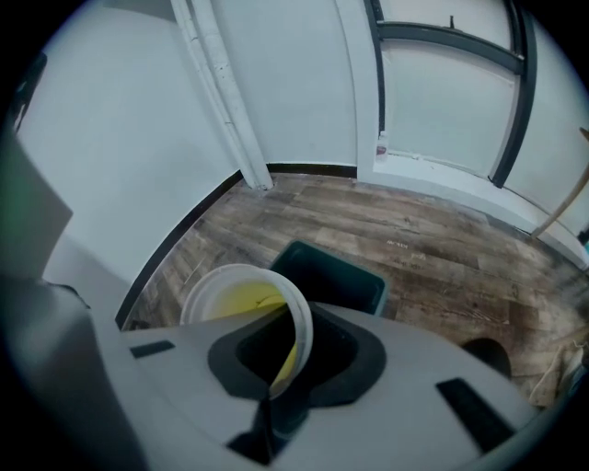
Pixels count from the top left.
Which one is deeper in the image, the spot at pixel x=239, y=185 or the dark trash bin at x=365, y=280? Return JSON. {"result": "spot at pixel x=239, y=185"}
Which one is deeper in the image, the spot at pixel x=204, y=178 or the spot at pixel x=346, y=171? Return JSON. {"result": "spot at pixel x=204, y=178"}
Which one is deeper in the image, the spot at pixel x=408, y=290 or the spot at pixel x=330, y=159? Return JSON. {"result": "spot at pixel x=330, y=159"}
